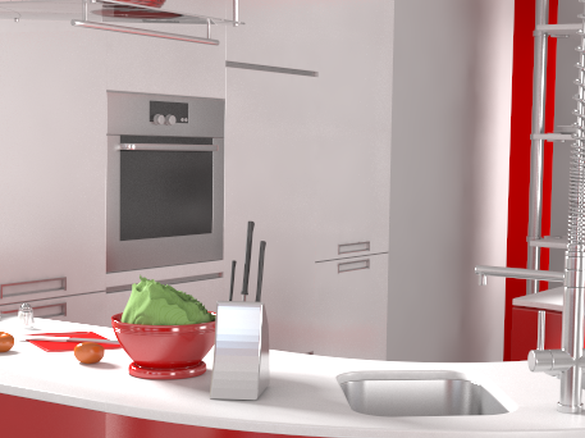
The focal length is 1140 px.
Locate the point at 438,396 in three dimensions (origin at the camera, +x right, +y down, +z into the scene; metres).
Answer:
(0.32, 0.39, 2.45)

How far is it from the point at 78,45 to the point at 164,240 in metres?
0.75

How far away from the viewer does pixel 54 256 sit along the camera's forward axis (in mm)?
3646

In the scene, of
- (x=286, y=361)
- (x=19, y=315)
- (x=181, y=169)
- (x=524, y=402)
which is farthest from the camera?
(x=181, y=169)

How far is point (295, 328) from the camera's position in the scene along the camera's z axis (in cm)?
471

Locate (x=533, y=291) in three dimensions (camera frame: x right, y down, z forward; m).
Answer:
(1.20, 0.36, 5.57)

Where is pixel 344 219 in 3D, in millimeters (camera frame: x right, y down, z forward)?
(230, 3, 4972)

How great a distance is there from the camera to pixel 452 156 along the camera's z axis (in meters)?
5.75

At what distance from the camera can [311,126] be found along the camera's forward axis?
473 centimetres

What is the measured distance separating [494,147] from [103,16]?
394cm

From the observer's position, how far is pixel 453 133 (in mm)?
5749

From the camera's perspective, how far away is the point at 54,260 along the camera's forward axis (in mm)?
3648

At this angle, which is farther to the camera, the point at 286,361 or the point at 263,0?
the point at 263,0

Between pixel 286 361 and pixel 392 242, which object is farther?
pixel 392 242

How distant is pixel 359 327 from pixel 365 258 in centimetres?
31

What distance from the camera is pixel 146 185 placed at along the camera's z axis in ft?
13.0

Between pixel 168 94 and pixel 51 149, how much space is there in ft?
1.83

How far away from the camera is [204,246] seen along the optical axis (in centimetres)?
422

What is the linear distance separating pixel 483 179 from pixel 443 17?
954mm

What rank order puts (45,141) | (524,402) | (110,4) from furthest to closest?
(45,141) > (110,4) > (524,402)

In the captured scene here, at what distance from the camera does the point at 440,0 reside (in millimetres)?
5565

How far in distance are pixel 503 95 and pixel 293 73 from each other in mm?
1954

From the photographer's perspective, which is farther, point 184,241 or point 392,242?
point 392,242
